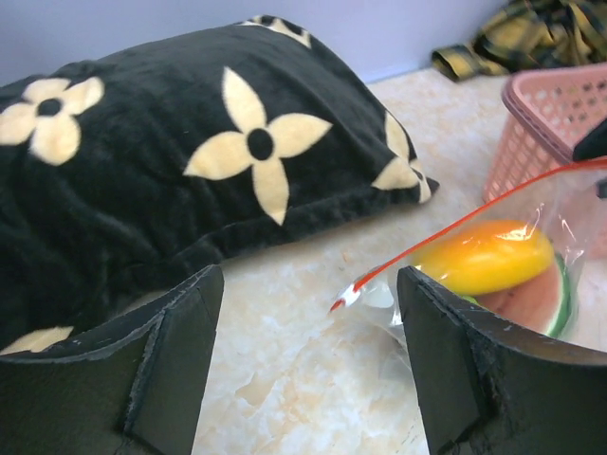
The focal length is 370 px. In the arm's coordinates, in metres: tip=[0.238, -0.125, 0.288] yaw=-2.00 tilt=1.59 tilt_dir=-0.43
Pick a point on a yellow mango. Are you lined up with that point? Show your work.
Yellow mango: at (491, 256)
Spot straight below the gripper: (320, 434)
Error right in the picture ~ 0.151 m
Error up in the picture ~ 0.108 m
Picture right, in the arm's axes = (cos(yaw), sin(yaw)) = (cos(-2.00), sin(-2.00)) = (-0.416, -0.909)
Picture up, in the arm's axes = (-sin(yaw), cos(yaw)) = (0.909, -0.416)
Move = error right * picture right + error up * picture up = 0.151 * (-0.416, -0.909) + 0.108 * (0.909, -0.416) = (0.035, -0.182) m
Goal = tip + move = (0.238, -0.125) + (0.035, -0.182) = (0.273, -0.307) m
Distance to move = sqrt(0.035**2 + (-0.182)**2) = 0.185 m
Lined up (within 0.02 m)? 0.185 >= 0.02, so no
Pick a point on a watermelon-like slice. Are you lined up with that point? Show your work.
Watermelon-like slice: at (538, 303)
Spot straight below the gripper: (320, 434)
Error right in the picture ~ 0.195 m
Error up in the picture ~ 0.079 m
Picture right, in the arm's axes = (cos(yaw), sin(yaw)) = (cos(-2.00), sin(-2.00)) = (-0.416, -0.909)
Picture up, in the arm's axes = (-sin(yaw), cos(yaw)) = (0.909, -0.416)
Move = error right * picture right + error up * picture up = 0.195 * (-0.416, -0.909) + 0.079 * (0.909, -0.416) = (-0.009, -0.210) m
Goal = tip + move = (0.238, -0.125) + (-0.009, -0.210) = (0.229, -0.335) m
Distance to move = sqrt((-0.009)**2 + (-0.210)**2) = 0.210 m
Lined up (within 0.02 m)? 0.210 >= 0.02, so no
